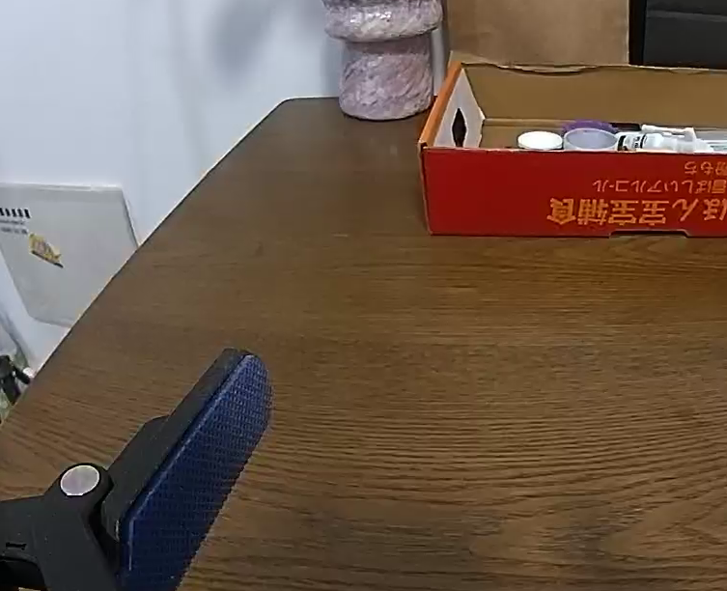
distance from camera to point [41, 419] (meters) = 0.315
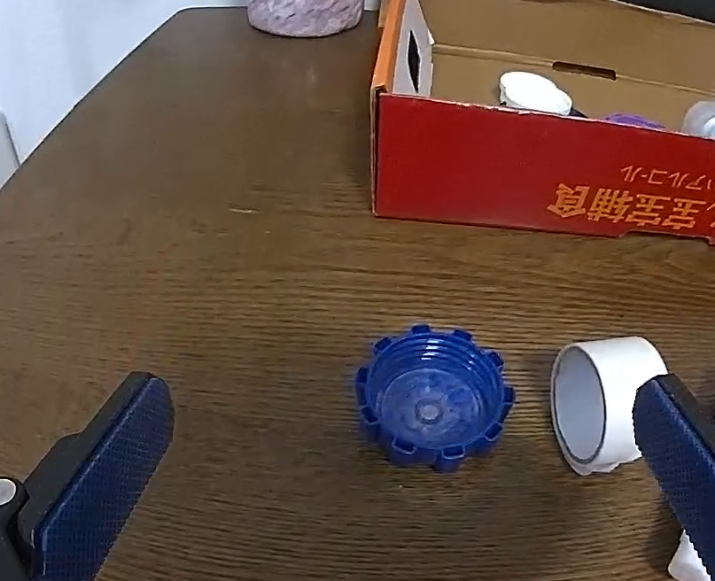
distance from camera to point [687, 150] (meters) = 0.212
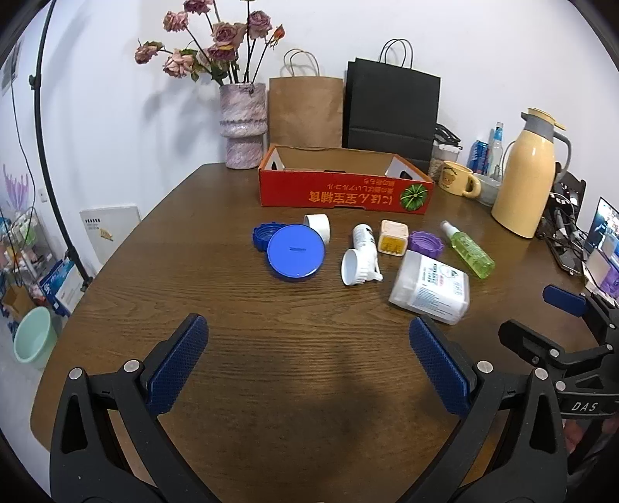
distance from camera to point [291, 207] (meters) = 0.422
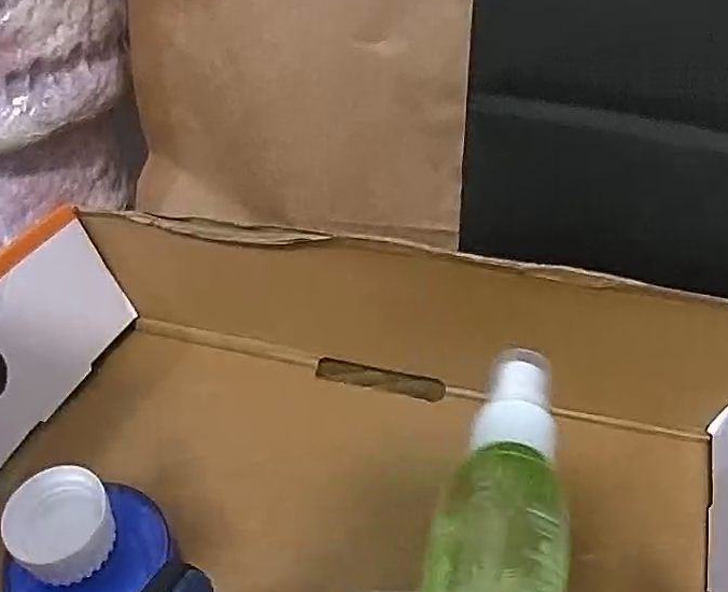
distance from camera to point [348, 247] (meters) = 0.255
